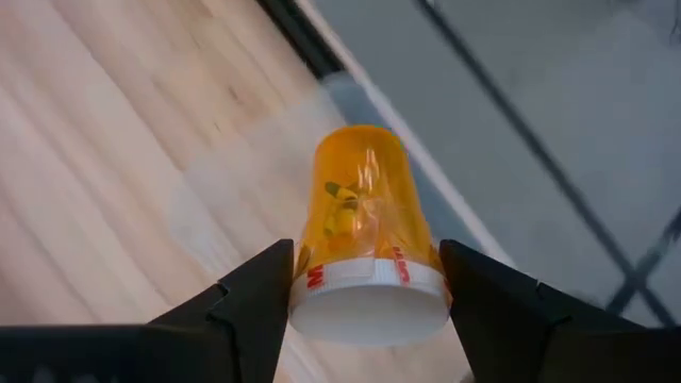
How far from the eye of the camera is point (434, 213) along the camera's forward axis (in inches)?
11.41

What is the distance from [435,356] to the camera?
0.871 feet

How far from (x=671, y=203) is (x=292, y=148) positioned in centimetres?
156.4

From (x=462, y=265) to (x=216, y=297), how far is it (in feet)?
0.20

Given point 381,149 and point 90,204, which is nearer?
point 381,149

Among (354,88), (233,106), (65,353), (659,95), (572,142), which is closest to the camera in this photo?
(65,353)

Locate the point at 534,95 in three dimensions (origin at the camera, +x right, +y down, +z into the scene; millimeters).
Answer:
(667, -333, 1162)

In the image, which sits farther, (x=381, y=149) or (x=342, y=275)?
(x=381, y=149)

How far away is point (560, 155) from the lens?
3.711 ft

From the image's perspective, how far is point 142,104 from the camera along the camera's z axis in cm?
24.9

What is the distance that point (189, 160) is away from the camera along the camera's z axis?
250 millimetres

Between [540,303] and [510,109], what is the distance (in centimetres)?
122.1

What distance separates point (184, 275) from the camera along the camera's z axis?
235 mm

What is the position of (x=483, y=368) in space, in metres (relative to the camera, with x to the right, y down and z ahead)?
(0.034, 0.041, 0.081)

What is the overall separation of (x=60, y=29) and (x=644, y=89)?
1.71 metres

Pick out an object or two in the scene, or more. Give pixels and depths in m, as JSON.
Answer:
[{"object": "white cap", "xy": [370, 311], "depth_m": 0.092}]

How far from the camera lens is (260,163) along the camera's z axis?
263 millimetres

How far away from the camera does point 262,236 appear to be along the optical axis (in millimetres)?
251
